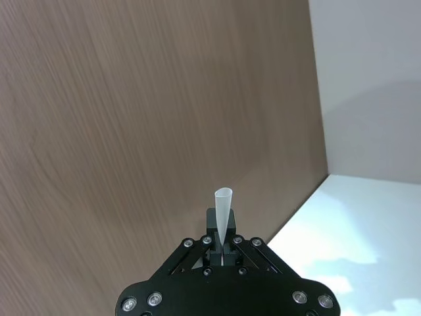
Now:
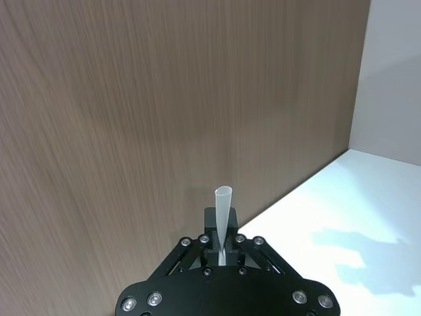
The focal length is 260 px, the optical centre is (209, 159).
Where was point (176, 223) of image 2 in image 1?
hidden
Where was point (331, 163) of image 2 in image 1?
[315, 191]
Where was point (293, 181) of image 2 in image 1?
[282, 216]
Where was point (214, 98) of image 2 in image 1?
[197, 171]
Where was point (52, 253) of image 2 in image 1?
out of view
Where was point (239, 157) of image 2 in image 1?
hidden
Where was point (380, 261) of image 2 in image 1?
[364, 282]
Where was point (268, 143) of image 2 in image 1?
[252, 192]
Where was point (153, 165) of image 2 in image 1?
[157, 237]
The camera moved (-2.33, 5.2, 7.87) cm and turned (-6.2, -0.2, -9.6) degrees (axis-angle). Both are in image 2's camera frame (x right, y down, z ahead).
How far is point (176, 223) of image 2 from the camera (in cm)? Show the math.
Match in image 1: hidden, so can't triangulate
Estimated depth: about 37.2 cm
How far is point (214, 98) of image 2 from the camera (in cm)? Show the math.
Match in image 1: (197, 171)
Lens distortion: small
Without the rotation = (197, 171) rotated by (6.2, 0.2, 9.6) degrees = (198, 141)
Disparity in y = 141 - 98 = 43 px
Pixels from centre = 141 - 159 = -18 px
Depth = (focal length * move down - pixels from centre * move ahead) / disparity = (260 * 5.2 - (-18) * 7.87) / 43 = (1352 - (-141.66)) / 43 = 1493.66 / 43 = 34.7 cm
